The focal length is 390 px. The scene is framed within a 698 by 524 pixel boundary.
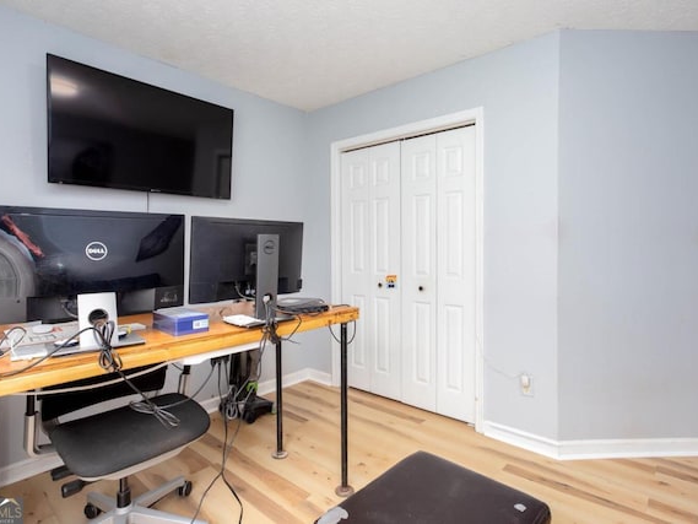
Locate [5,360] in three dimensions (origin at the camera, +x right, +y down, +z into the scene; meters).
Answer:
(-1.00, 0.29, 1.10)

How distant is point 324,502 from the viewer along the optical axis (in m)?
1.88

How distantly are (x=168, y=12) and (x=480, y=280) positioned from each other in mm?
2452

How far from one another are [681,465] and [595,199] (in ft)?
5.20

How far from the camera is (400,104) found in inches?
119

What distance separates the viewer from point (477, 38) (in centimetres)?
239

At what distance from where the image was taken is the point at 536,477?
212cm

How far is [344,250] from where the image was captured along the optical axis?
11.3 ft

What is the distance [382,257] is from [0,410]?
259 centimetres

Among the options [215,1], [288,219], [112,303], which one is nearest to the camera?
[112,303]

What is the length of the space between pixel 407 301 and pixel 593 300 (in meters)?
1.24

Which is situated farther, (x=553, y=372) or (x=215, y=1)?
(x=553, y=372)

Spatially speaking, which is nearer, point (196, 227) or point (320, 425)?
point (196, 227)

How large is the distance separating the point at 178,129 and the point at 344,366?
1.94 metres

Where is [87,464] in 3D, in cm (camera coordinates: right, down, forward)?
(-89, 69, 129)

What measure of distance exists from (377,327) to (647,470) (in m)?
1.89

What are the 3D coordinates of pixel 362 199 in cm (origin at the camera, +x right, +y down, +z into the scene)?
(11, -54, 332)

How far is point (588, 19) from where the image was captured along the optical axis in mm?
2205

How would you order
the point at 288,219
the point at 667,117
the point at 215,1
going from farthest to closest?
the point at 288,219
the point at 667,117
the point at 215,1

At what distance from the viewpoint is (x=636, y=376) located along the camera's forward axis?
2385mm

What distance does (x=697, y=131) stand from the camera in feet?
7.74

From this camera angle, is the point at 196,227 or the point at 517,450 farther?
the point at 517,450

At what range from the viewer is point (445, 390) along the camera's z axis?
9.49 ft
